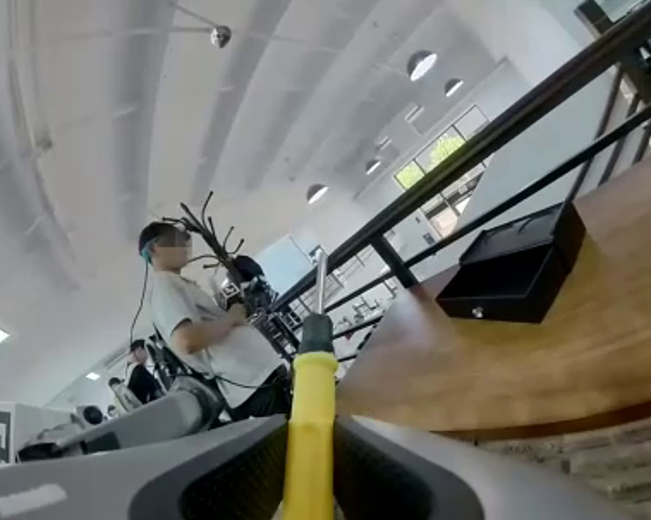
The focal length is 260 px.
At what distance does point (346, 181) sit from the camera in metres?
7.084

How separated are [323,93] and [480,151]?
16.996ft

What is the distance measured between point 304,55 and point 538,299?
499.8cm

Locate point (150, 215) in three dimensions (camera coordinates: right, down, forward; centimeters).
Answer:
(-324.5, -90.9, 429.9)

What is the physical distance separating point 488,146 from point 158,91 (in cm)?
380.7

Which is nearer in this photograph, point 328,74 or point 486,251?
point 486,251

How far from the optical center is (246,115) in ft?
14.140

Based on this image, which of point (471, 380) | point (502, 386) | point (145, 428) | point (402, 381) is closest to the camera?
point (145, 428)

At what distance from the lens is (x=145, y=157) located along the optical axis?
334.9 cm

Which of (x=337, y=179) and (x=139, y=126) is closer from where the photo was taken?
(x=139, y=126)

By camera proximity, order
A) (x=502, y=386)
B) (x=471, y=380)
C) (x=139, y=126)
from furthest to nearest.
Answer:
(x=139, y=126) > (x=471, y=380) > (x=502, y=386)

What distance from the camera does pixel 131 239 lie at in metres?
4.237

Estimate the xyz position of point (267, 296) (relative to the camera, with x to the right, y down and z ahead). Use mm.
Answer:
(-311, 189, 1343)

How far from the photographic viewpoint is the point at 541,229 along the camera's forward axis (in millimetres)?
441

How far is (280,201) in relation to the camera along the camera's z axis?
653.0cm

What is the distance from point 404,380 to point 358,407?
0.119 meters

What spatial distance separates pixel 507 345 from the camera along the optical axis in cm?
36.0

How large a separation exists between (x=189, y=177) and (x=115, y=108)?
2.072m

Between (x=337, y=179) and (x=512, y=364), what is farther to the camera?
(x=337, y=179)

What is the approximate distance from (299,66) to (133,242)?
4399 mm

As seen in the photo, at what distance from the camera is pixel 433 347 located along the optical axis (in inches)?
20.41

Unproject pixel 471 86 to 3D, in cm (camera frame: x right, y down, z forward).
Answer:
(362.6, -444.1, 554.5)

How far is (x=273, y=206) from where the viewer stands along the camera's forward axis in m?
6.458
